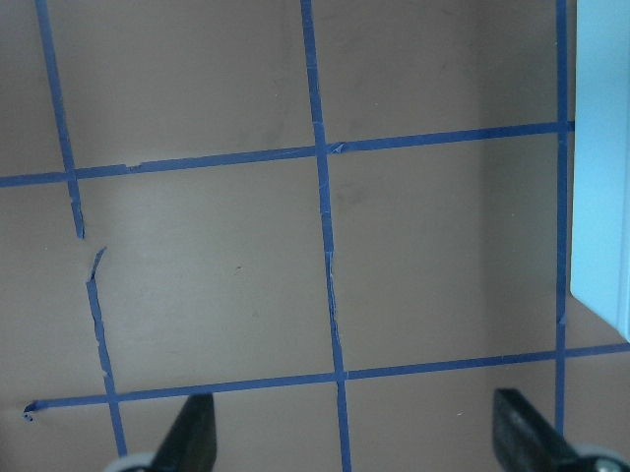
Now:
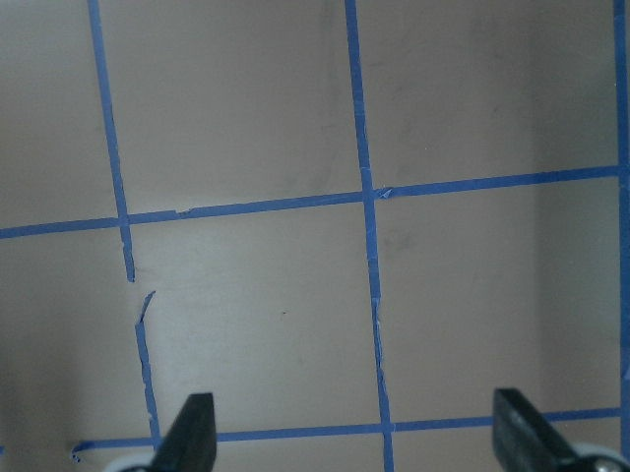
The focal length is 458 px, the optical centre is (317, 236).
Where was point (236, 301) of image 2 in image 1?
[190, 256]
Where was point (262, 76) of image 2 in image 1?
[213, 26]
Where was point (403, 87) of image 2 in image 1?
[354, 40]
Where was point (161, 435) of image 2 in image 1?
[117, 392]
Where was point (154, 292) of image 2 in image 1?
[105, 248]
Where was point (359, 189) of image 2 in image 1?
[312, 143]
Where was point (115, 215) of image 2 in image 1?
[62, 170]
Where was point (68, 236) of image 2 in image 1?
[12, 191]
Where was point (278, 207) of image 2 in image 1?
[231, 162]
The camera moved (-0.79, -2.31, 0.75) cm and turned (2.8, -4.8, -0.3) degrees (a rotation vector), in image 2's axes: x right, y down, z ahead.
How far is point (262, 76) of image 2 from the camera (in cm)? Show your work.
Match in image 1: (213, 26)
Lens distortion: small
Corrected for the turn = (213, 26) rotated by (-2.8, 4.8, 0.3) degrees = (255, 55)
Disparity in y = 55 − 76 = -21 px
Pixels from centre = 55 − 236 = -181 px
Depth = (focal length × move down − pixels from centre × move ahead) / disparity = (458 × (-2.31) − (-181) × 0.75) / (-21) = (-1057.98 − (-135.75)) / (-21) = -922.23 / (-21) = 43.9 cm
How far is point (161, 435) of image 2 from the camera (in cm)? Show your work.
Match in image 1: (117, 392)
Lens distortion: small
Corrected for the turn = (117, 392) rotated by (-2.8, 4.8, 0.3) degrees = (157, 411)
Disparity in y = 411 − 435 = -24 px
Pixels from centre = 411 − 236 = 175 px
Depth = (focal length × move down − pixels from centre × move ahead) / disparity = (458 × (-2.31) − 175 × 0.75) / (-24) = (-1057.98 − 131.25) / (-24) = -1189.23 / (-24) = 49.6 cm
